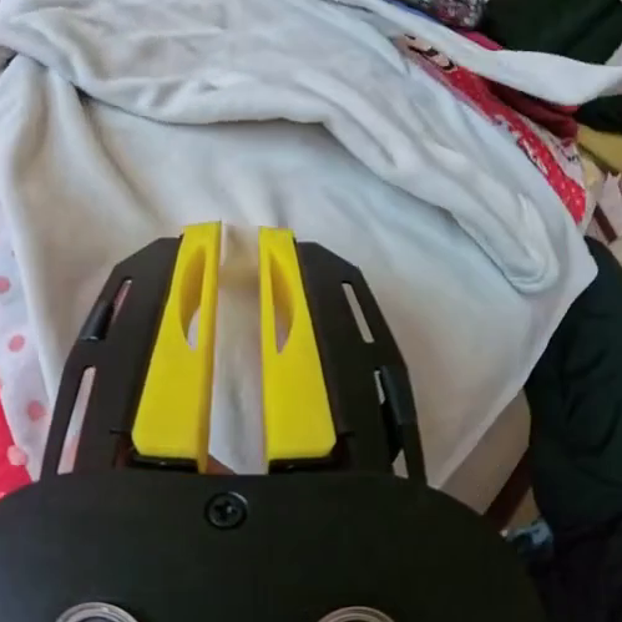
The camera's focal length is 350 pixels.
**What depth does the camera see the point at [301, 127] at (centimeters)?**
It's 21.7 centimeters away.

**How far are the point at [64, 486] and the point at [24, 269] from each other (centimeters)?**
Straight line: 10.9 centimeters.

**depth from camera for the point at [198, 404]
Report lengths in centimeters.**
Approximately 7.1 centimeters.

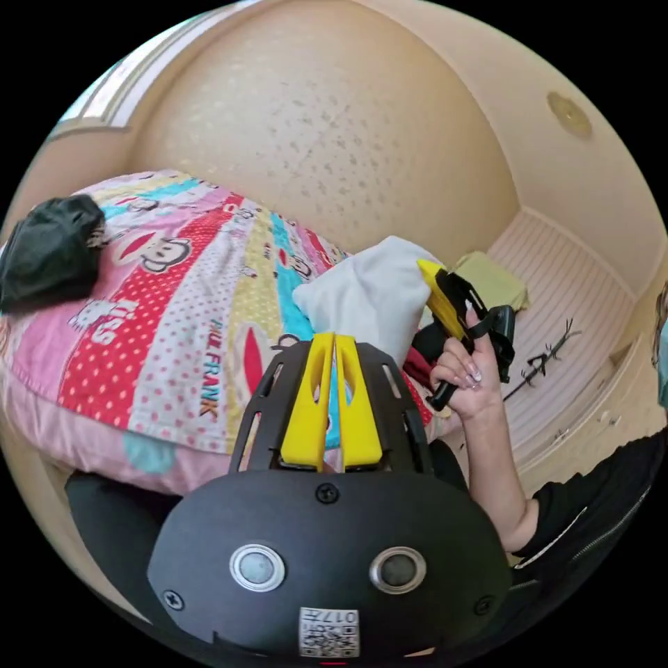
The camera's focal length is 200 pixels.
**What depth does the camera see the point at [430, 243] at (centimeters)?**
It's 169.8 centimeters away.

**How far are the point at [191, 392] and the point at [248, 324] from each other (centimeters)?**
Straight line: 17.3 centimeters.

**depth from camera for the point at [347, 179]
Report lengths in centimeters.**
Approximately 115.4 centimeters.

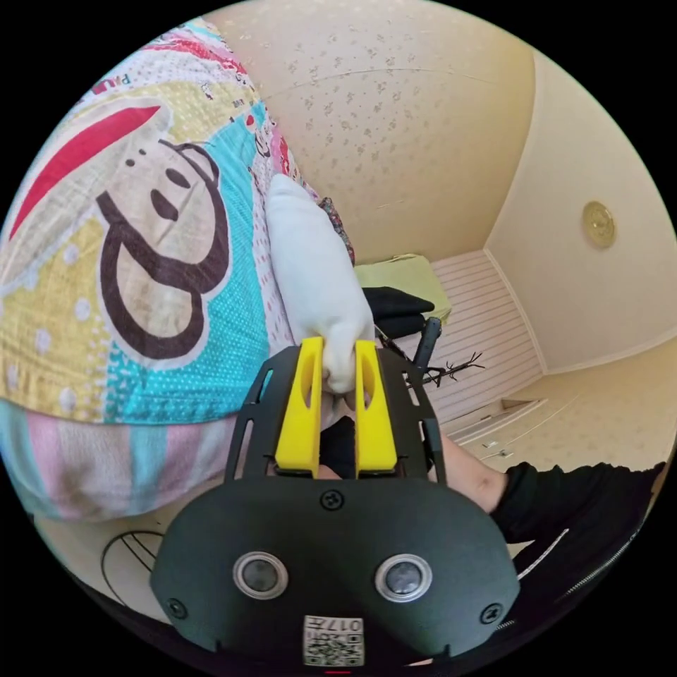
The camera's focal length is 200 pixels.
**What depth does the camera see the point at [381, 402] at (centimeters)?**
It's 8.4 centimeters away.

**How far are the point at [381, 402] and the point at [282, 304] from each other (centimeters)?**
Straight line: 15.9 centimeters.

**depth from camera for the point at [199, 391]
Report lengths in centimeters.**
Approximately 7.8 centimeters.

